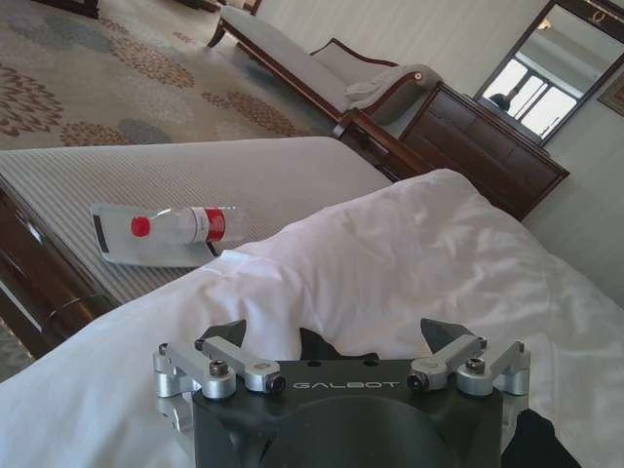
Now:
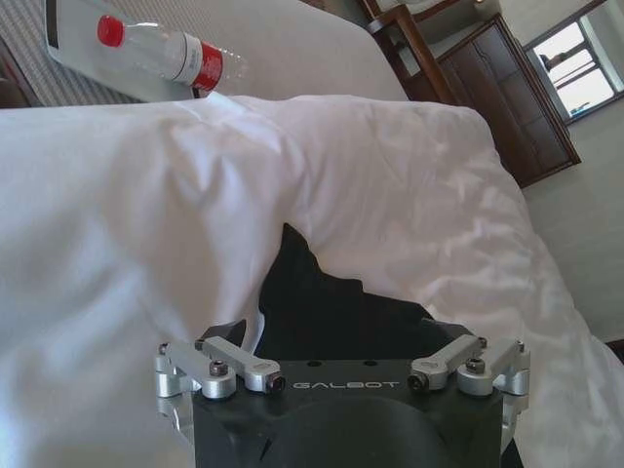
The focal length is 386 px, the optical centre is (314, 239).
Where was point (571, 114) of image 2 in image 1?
[543, 135]
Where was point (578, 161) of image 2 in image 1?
[567, 173]
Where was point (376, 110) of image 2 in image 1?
[350, 212]
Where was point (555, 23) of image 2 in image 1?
[494, 68]
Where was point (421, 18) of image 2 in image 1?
[374, 109]
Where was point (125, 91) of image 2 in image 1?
[159, 264]
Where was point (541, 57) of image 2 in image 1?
[495, 98]
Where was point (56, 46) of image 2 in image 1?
[107, 251]
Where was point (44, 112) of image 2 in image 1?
[129, 308]
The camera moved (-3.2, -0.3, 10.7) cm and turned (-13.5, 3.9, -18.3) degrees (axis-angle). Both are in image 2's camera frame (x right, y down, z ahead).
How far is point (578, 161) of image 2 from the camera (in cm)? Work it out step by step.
Same point in image 1: (567, 173)
Lens distortion: small
With the camera's turn undone = (567, 173) rotated by (13.5, -3.9, 18.3) degrees = (563, 162)
Parallax in x = 563 − 578 = -15 px
Pixels from centre = 563 − 314 = 249 px
Depth = (focal length × move right − pixels from centre × move ahead) / parallax = (386 × (-3.2) − 249 × 10.7) / (-15) = (-1235.2 − 2664.3) / (-15) = -3899.5 / (-15) = 260.0 cm
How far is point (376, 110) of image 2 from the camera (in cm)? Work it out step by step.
Same point in image 1: (350, 212)
Lens distortion: small
With the camera's turn undone = (350, 212) rotated by (13.5, -3.9, 18.3) degrees = (347, 128)
Parallax in x = 347 − 376 = -29 px
Pixels from centre = 347 − 314 = 33 px
Depth = (focal length × move right − pixels from centre × move ahead) / parallax = (386 × (-3.2) − 33 × 10.7) / (-29) = (-1235.2 − 353.1) / (-29) = -1588.3 / (-29) = 54.8 cm
